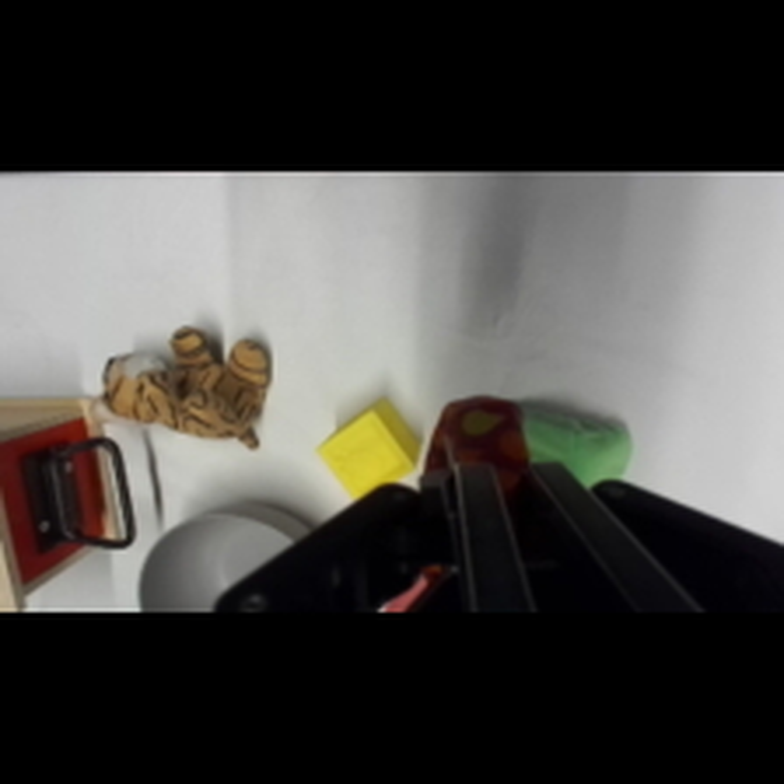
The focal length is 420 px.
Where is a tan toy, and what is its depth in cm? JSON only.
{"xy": [204, 397], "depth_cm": 29.7}
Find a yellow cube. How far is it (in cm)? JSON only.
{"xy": [376, 446], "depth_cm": 31.5}
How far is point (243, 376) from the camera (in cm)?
34.7
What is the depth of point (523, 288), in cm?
32.5
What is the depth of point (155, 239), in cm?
35.8
